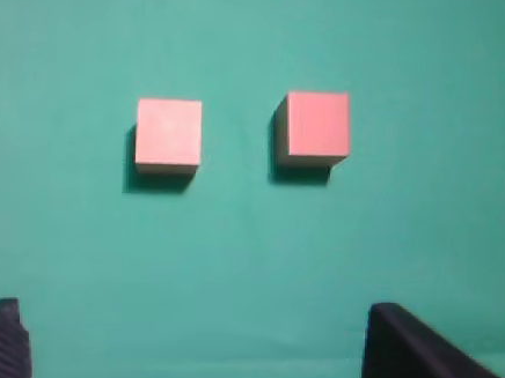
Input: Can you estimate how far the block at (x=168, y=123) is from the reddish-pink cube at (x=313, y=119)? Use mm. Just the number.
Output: 70
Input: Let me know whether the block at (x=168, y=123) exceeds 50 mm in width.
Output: No.
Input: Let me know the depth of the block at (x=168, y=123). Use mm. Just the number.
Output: 269
